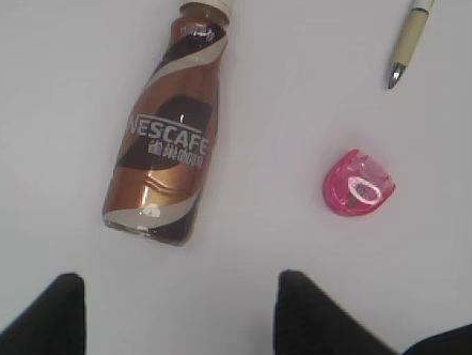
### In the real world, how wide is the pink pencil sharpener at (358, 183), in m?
0.042

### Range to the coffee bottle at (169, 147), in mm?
301

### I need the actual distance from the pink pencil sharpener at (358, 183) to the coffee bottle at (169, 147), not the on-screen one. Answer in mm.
125

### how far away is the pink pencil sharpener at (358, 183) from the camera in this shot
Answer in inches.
13.1

